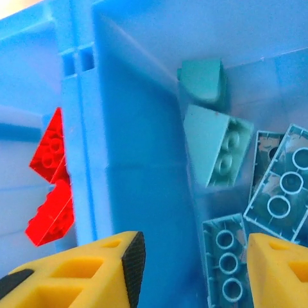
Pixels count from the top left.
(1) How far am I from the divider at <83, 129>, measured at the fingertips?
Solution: about 72 millimetres
